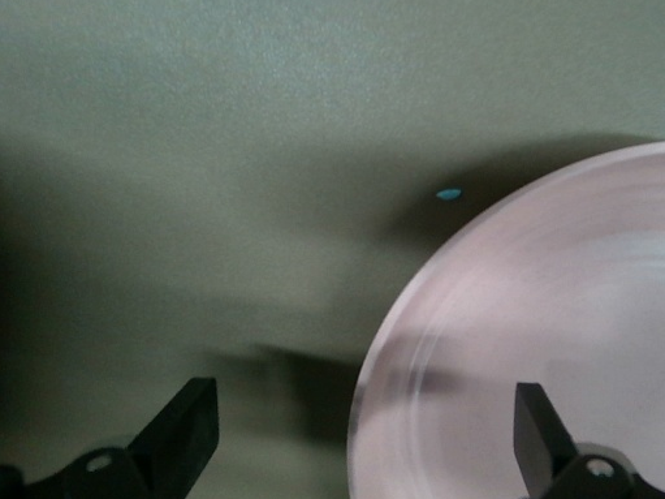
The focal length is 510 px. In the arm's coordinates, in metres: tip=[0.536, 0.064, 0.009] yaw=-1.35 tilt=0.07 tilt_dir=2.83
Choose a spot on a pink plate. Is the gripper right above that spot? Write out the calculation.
Pink plate: at (630, 331)
Spot straight below the gripper: (366, 410)
Error right in the picture: about 0.089 m
Error up in the picture: about 0.021 m
Picture right, in the arm's axes = (cos(yaw), sin(yaw)) = (cos(-1.35), sin(-1.35)) = (0.219, -0.976)
Picture up, in the arm's axes = (-sin(yaw), cos(yaw)) = (0.976, 0.219)
Move = error right * picture right + error up * picture up = 0.089 * (0.219, -0.976) + 0.021 * (0.976, 0.219) = (0.040, -0.082) m
New position = tip + move = (0.536, 0.064) + (0.040, -0.082) = (0.576, -0.018) m
Length of the move = sqrt(0.040^2 + (-0.082)^2) = 0.091 m
Lined up (within 0.02 m)? 0.091 >= 0.02, so no
